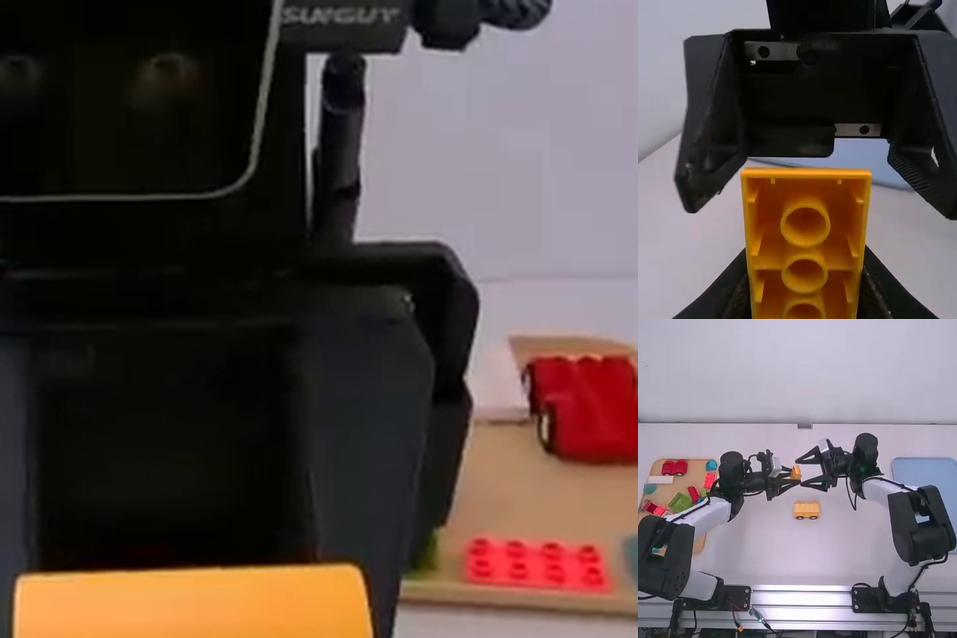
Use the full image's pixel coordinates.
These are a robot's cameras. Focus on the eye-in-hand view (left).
Query: the point at (507, 242) or the point at (3, 64) nearer to camera
Result: the point at (3, 64)
Query: the point at (601, 575) or the point at (136, 610) nearer to camera
Result: the point at (136, 610)
Query: how far the point at (618, 237) from the point at (507, 242)
[m]
Result: 0.080 meters
Query: Let me know whether the point at (467, 75) is farther from the camera than 0.52 meters.
Result: yes
Query: Say the depth of the point at (618, 237). [m]
Result: 0.826 meters
Query: I'd like the distance from the camera to the point at (536, 85). [m]
Result: 0.777 meters
Query: I'd like to know the distance between the point at (601, 575) and the point at (136, 610). [m]
Result: 0.441 meters
